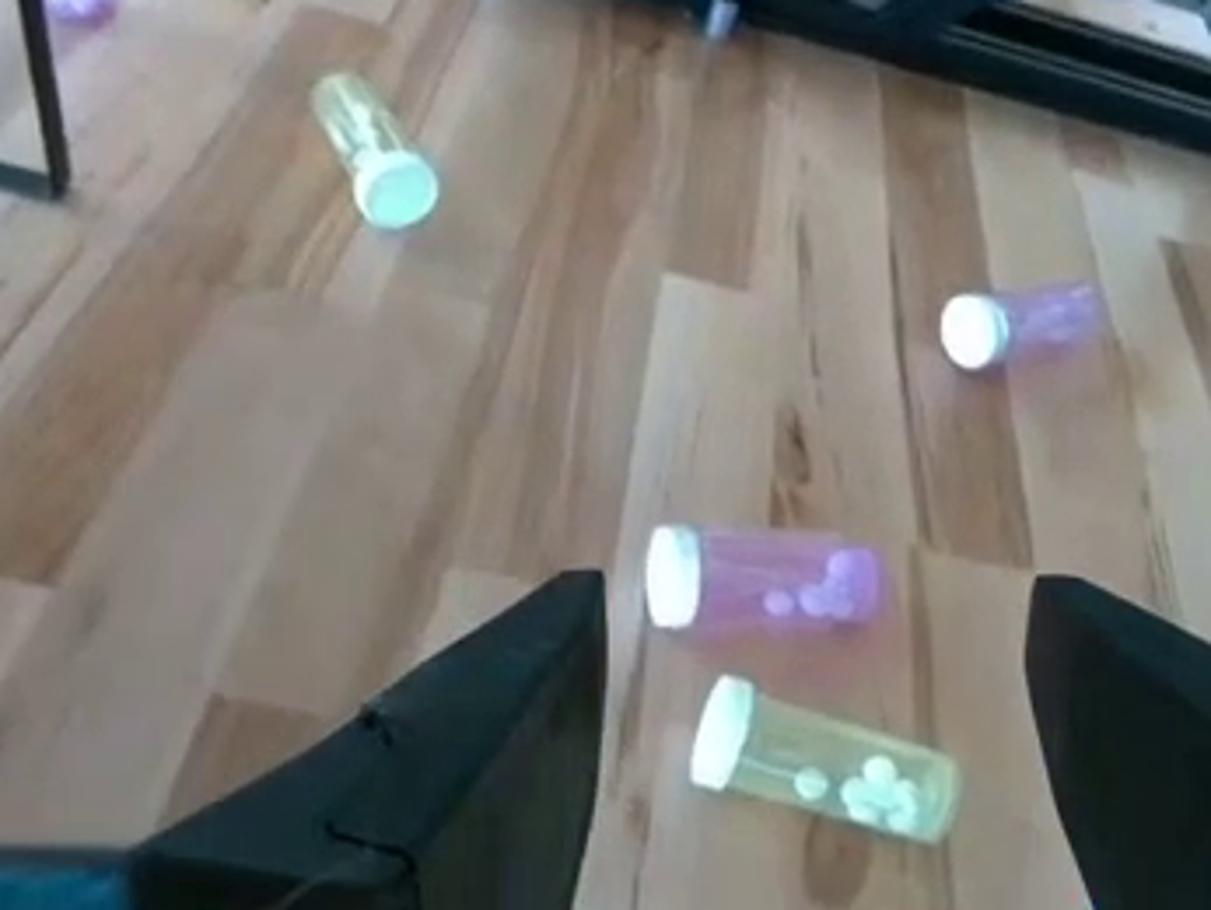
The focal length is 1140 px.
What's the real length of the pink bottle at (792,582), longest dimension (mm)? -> It's about 66mm long.
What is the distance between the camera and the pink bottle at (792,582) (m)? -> Its depth is about 0.311m.
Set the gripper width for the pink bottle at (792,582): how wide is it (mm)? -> I'd put it at 25mm.
